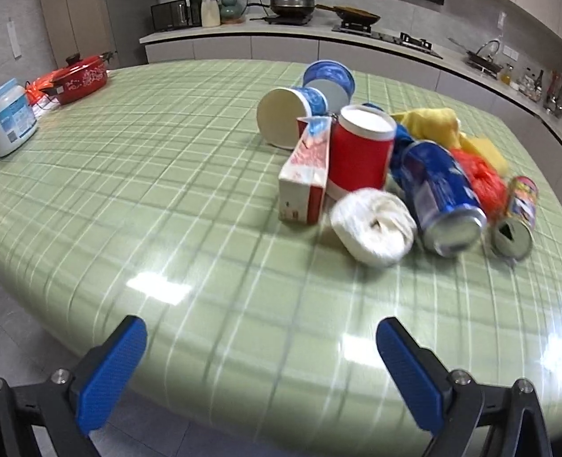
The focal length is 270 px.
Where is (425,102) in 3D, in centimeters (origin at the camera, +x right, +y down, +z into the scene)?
(31.4, -27.1, 47.9)

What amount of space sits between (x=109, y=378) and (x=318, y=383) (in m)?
0.129

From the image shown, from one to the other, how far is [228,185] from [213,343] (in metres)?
0.160

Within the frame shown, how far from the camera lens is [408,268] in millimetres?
214

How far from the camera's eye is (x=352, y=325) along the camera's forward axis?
7.15 inches

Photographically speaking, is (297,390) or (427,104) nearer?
(297,390)

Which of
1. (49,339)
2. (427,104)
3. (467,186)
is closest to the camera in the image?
(467,186)

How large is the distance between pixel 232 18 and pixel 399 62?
1.237 m

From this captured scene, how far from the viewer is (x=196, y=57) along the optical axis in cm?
160.9

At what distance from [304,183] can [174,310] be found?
0.443ft

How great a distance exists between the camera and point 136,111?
40.3cm

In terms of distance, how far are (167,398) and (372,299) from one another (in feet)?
0.566

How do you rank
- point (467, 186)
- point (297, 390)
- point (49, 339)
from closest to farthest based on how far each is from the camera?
point (297, 390)
point (467, 186)
point (49, 339)

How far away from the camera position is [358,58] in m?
1.365

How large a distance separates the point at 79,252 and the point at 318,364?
0.763ft

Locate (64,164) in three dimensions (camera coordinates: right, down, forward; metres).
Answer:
(-0.323, -0.103, 0.307)

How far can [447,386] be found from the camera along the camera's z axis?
0.211 feet

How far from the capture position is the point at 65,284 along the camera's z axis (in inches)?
7.27

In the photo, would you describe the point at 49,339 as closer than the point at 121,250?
No

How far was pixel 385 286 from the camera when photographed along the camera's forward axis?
0.202 m

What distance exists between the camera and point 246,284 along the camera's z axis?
0.200m

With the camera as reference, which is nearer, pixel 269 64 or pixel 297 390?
pixel 297 390

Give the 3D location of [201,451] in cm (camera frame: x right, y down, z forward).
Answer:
(-27.3, 81.7, 71.4)
